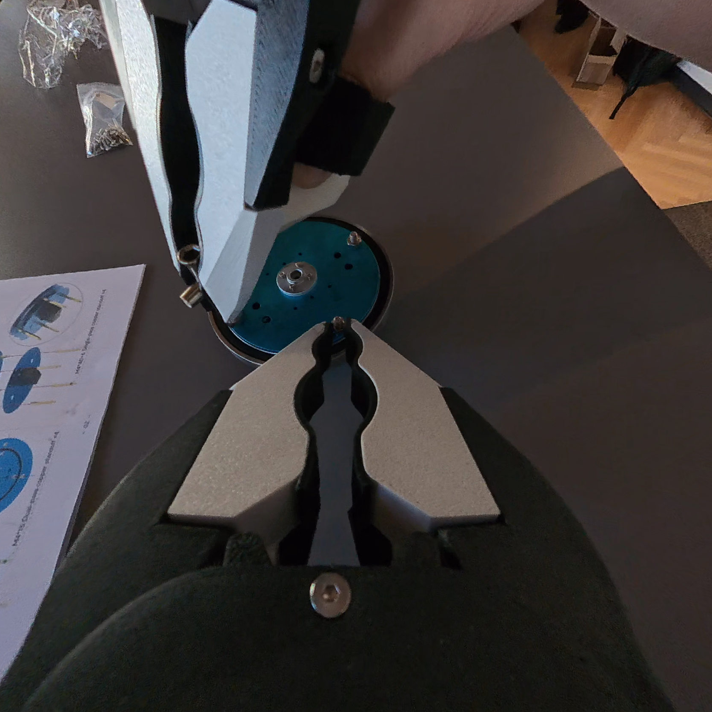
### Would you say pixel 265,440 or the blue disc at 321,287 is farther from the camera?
The blue disc at 321,287.

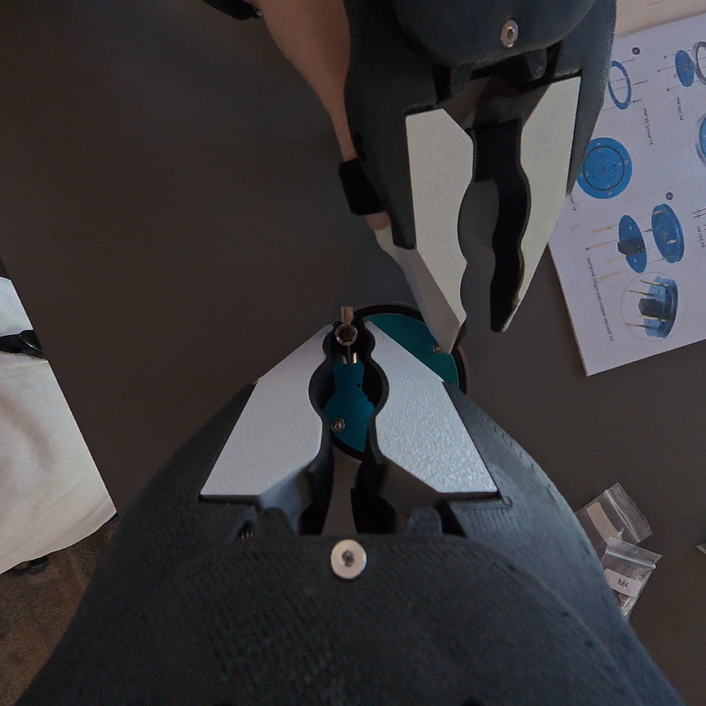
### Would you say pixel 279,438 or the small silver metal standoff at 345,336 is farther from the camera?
The small silver metal standoff at 345,336.

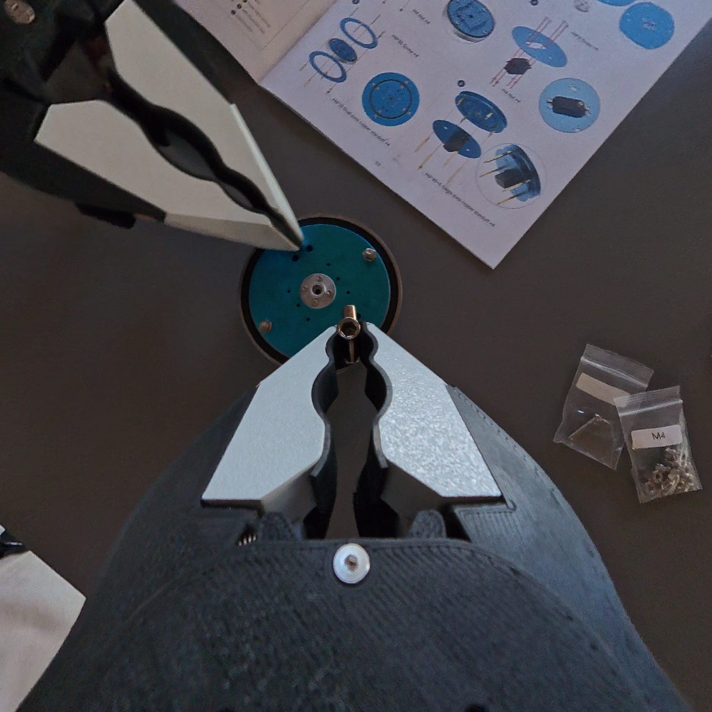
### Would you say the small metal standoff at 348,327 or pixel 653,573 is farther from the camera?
Pixel 653,573.

